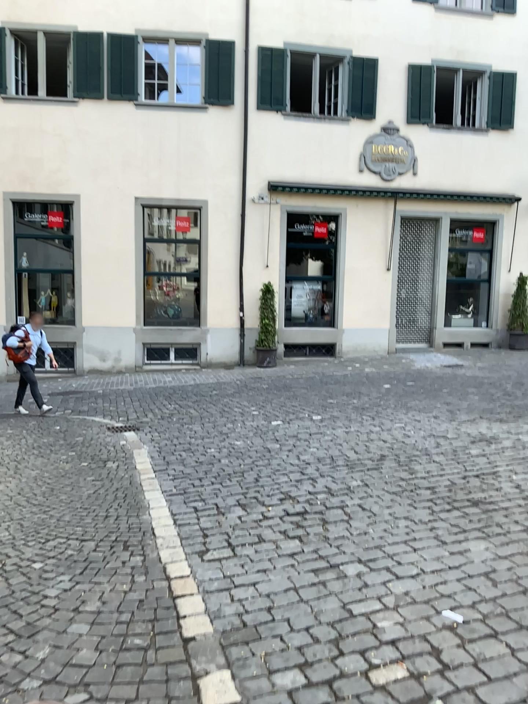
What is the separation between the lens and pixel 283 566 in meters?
3.21

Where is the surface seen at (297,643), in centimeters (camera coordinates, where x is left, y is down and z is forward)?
(-13, 123, 245)

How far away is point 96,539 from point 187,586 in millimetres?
942

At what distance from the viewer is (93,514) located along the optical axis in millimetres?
4145

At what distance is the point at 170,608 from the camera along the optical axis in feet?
9.10

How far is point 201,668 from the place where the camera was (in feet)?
7.55

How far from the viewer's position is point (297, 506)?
4195 mm

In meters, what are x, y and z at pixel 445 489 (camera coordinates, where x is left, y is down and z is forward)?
(-1.36, 1.05, 4.42)

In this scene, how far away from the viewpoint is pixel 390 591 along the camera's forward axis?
286 cm

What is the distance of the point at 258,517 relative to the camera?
158 inches

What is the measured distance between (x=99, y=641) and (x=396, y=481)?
2798 mm

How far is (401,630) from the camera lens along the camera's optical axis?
8.28 feet

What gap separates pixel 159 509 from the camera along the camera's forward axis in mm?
4258

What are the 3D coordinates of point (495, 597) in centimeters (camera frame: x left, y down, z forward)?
(-108, 116, 276)

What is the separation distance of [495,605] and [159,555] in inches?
71.6
